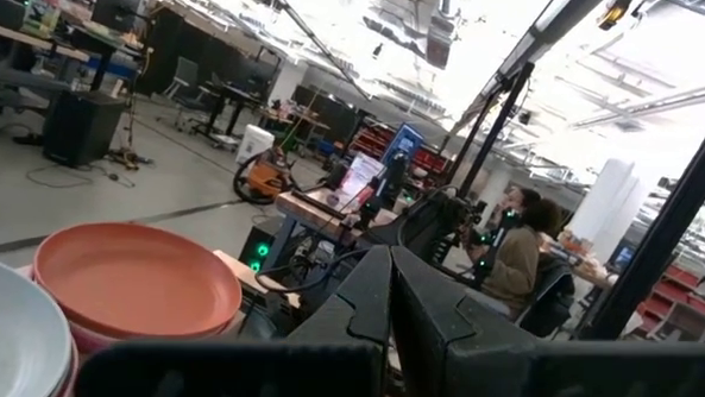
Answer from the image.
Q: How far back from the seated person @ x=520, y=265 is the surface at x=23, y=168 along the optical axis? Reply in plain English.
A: Along the depth axis, the surface at x=23, y=168 lies beyond the seated person @ x=520, y=265 by 0.77 m.
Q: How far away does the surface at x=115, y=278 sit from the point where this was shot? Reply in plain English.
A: From where the picture was taken, the surface at x=115, y=278 is about 0.42 m away.
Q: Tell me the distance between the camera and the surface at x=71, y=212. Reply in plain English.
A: From the viewpoint of this photo, the surface at x=71, y=212 is 2.49 m away.
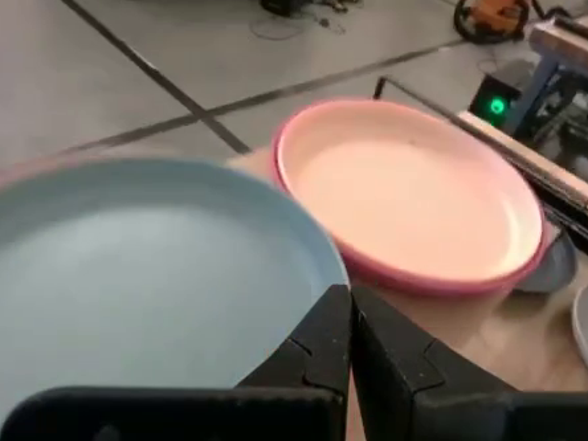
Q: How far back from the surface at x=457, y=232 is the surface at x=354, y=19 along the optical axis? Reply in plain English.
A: Along the depth axis, the surface at x=354, y=19 lies beyond the surface at x=457, y=232 by 3.22 m.
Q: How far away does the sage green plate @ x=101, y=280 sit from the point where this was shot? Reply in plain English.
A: From where the picture was taken, the sage green plate @ x=101, y=280 is about 0.19 m away.
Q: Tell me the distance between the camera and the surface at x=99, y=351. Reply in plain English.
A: From the viewpoint of this photo, the surface at x=99, y=351 is 0.17 m away.
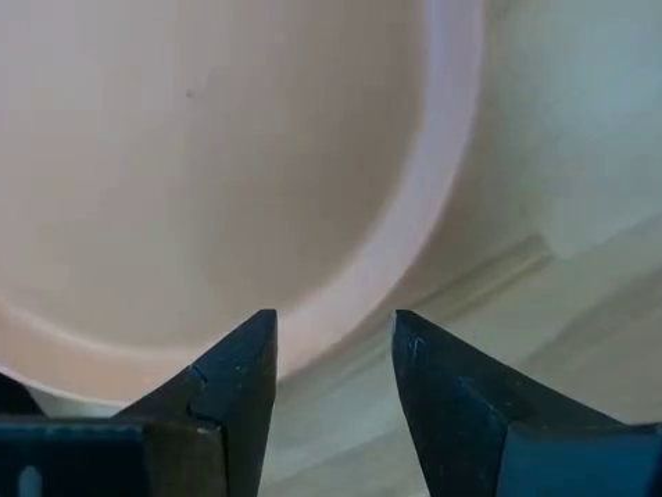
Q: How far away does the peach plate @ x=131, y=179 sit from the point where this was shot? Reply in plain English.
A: From where the picture was taken, the peach plate @ x=131, y=179 is about 0.13 m away.
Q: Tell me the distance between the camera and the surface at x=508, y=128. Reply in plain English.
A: From the viewpoint of this photo, the surface at x=508, y=128 is 0.12 m away.
